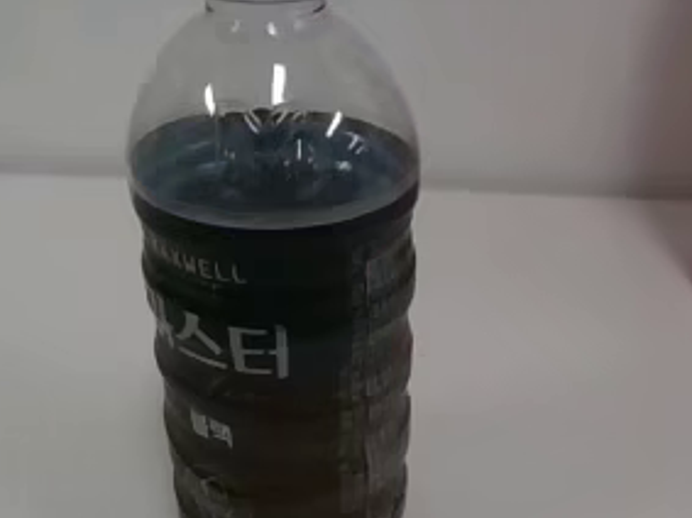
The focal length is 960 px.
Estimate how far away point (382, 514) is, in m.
0.276
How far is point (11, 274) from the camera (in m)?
0.420
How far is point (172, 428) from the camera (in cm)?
26.0
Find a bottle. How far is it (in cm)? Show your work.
Position in the image: (277, 238)
Opposite edges: (140, 222), (412, 222)
Size in pixels = 412 - 140 = 272 px
Actual size ~ 6.2 cm
Distance = focal length * actual size / size in pixels = 960 * 6.2 / 272 = 21.9 cm
